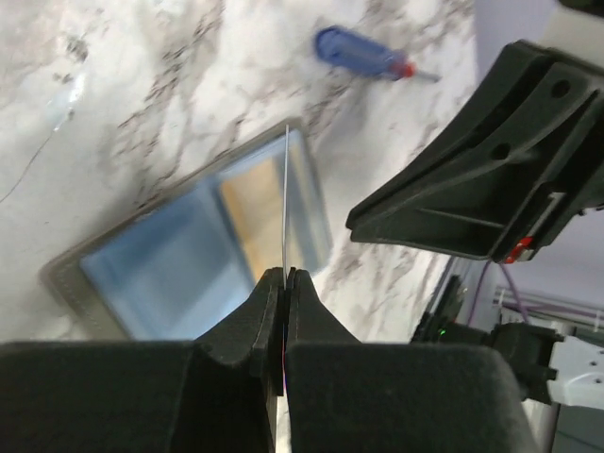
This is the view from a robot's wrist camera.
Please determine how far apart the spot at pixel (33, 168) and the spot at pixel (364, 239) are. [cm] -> 14.8 centimeters
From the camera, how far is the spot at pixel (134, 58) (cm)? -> 15.4 centimeters
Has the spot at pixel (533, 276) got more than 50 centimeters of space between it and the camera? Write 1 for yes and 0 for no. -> 1
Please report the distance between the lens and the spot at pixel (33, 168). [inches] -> 5.2 inches
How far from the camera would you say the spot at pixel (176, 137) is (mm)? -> 175 millimeters
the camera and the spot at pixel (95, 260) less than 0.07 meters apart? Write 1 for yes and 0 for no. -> 0
